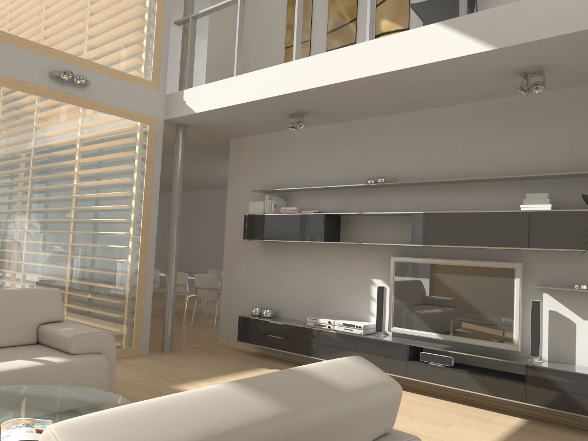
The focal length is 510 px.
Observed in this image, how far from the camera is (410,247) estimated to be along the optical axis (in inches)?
197

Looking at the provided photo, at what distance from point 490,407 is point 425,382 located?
1.84 feet

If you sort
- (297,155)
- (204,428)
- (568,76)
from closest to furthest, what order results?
(204,428) → (568,76) → (297,155)

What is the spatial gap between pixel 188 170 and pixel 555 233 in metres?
7.17

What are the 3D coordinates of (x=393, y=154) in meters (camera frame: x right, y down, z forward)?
(1.02, -0.68, 5.21)

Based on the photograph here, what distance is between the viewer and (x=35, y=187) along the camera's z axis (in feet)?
15.8

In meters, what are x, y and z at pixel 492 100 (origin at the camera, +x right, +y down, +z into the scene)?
(1.79, -1.08, 4.60)

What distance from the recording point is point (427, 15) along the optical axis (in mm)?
4665

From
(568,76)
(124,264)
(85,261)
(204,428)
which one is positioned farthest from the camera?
(124,264)

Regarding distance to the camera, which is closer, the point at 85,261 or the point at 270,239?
the point at 85,261

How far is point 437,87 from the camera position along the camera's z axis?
4353 millimetres

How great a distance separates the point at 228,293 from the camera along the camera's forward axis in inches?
260

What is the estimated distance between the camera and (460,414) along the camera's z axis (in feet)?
13.5

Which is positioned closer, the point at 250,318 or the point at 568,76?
the point at 568,76

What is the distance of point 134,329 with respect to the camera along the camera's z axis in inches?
222

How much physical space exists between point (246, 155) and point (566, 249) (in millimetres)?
3982

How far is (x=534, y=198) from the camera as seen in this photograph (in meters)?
4.10

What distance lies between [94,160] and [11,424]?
11.4 ft

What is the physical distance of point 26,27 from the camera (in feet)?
15.6

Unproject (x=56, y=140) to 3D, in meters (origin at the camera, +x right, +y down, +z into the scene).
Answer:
(-2.32, -0.78, 4.98)

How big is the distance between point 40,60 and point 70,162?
3.27 ft

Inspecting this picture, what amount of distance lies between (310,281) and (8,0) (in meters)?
4.04

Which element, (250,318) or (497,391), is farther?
(250,318)
